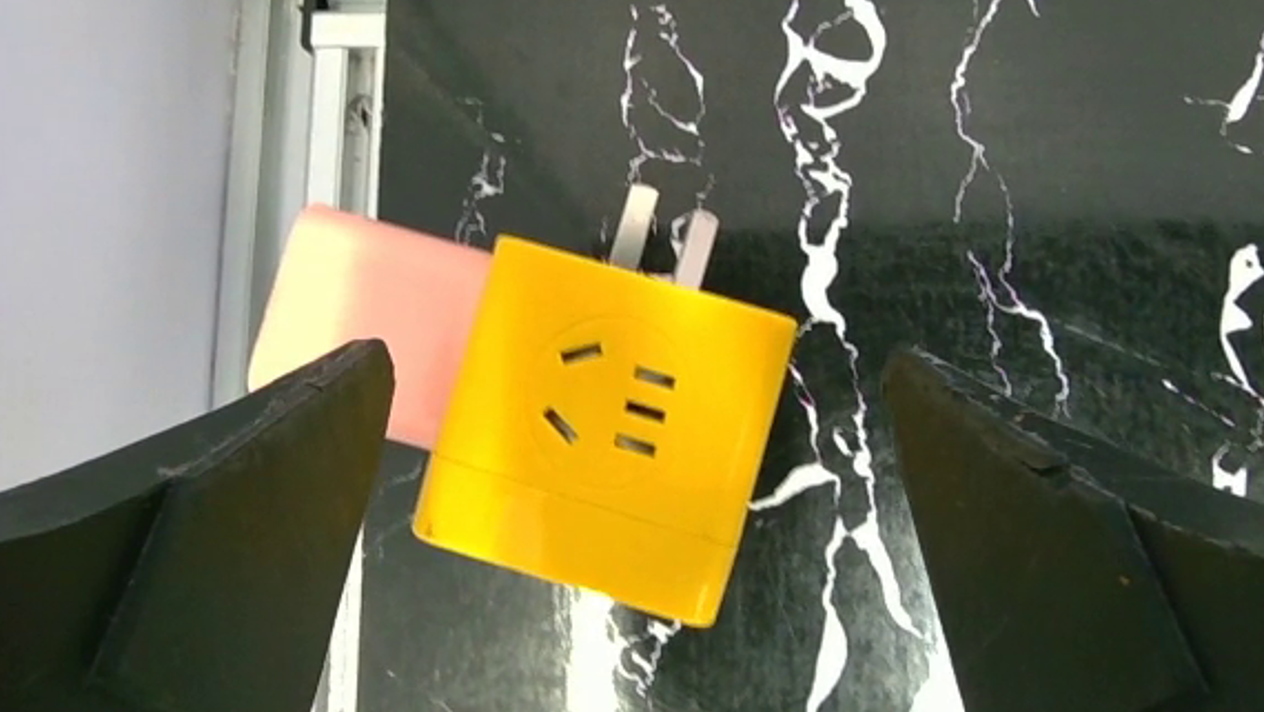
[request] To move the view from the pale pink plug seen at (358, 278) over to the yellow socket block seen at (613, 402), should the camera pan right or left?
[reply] Right
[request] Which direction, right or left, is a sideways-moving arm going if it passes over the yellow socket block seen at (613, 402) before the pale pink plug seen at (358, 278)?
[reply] Left
